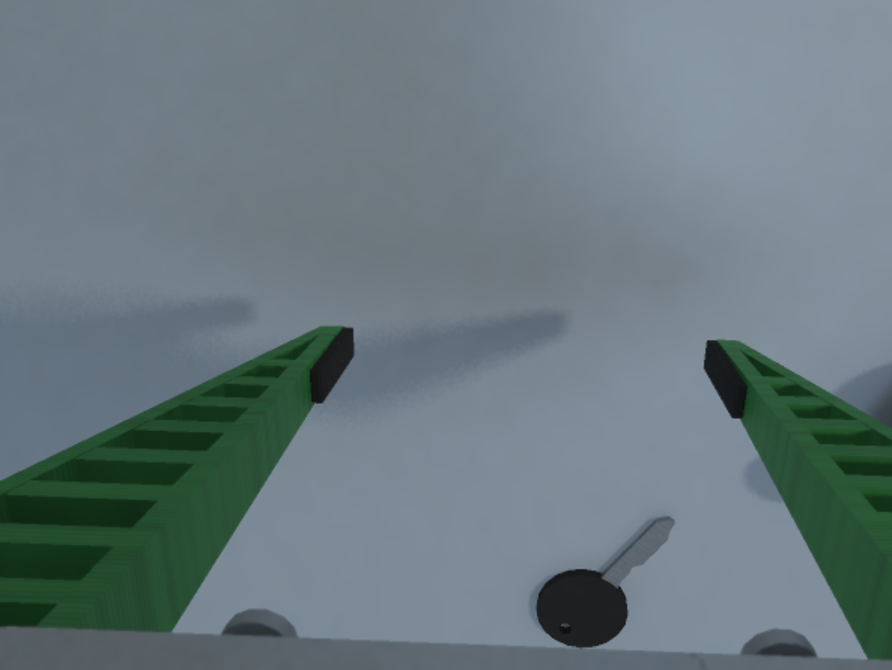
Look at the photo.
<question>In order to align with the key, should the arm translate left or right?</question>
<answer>Right.</answer>
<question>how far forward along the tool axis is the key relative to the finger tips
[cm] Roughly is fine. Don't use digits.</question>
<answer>Four centimetres.</answer>
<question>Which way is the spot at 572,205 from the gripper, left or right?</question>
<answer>Right.</answer>
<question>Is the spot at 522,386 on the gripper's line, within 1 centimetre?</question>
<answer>Nope.</answer>
